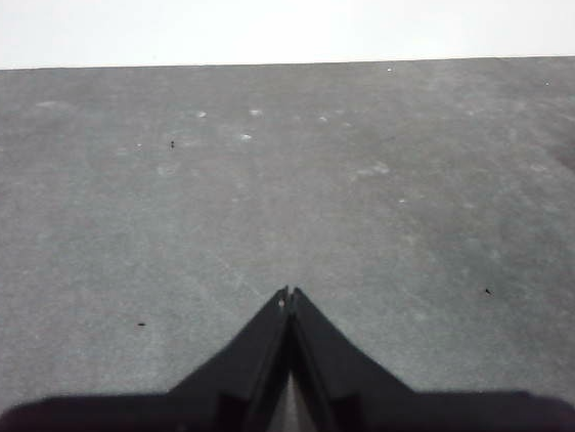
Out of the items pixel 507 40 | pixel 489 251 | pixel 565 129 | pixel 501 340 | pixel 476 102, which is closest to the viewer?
pixel 501 340

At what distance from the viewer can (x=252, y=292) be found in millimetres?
299

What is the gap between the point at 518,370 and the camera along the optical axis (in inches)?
9.92

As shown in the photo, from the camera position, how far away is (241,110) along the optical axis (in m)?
0.562

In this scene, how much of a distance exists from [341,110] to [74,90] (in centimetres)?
34.7

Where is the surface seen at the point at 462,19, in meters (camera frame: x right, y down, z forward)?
(0.274, -0.307, 0.726)

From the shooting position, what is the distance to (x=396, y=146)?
48.3 centimetres

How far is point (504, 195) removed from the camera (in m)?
0.406

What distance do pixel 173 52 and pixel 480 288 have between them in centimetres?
56.9

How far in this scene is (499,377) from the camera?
0.248 meters

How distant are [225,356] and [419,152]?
1.380ft

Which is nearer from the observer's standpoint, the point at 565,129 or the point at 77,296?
the point at 77,296

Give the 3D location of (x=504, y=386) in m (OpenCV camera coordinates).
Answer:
(0.113, 0.089, 0.244)

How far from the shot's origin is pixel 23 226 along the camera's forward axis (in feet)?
1.165

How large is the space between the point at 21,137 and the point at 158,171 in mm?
172

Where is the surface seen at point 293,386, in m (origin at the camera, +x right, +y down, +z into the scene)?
(0.002, 0.047, 0.128)

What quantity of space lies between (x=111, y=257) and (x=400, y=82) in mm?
486

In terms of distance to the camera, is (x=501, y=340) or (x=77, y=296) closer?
(x=501, y=340)

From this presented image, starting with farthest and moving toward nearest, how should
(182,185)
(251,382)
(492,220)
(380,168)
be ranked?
1. (380,168)
2. (182,185)
3. (492,220)
4. (251,382)

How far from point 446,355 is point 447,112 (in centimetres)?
38.3

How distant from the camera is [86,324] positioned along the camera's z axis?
276 mm

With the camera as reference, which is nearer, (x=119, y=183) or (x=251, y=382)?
(x=251, y=382)

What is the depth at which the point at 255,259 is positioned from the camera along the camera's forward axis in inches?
12.84
